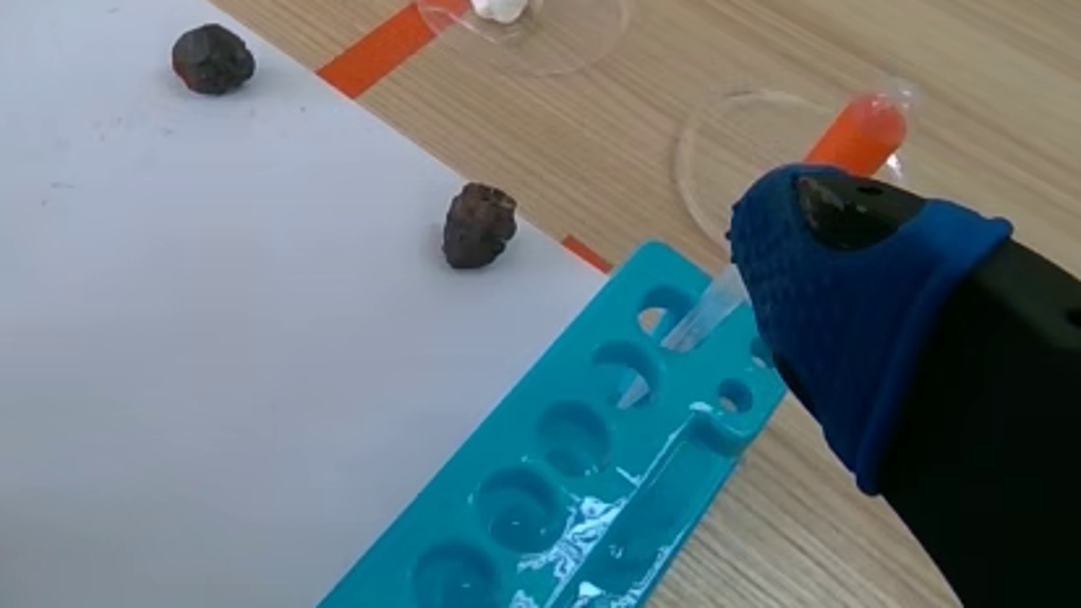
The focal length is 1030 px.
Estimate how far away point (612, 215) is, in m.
0.369
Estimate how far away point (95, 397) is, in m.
0.300
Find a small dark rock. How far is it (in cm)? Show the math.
Position in the image: (212, 61)
Opposite edges: (185, 33), (238, 87)
Apparent span = sqrt((238 - 185)^2 + (87 - 33)^2) = 76 px
Actual span: about 2.7 cm
Depth = focal length * actual span / apparent span = 1030 * 2.7 / 76 = 36.6 cm
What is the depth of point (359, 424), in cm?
30.6
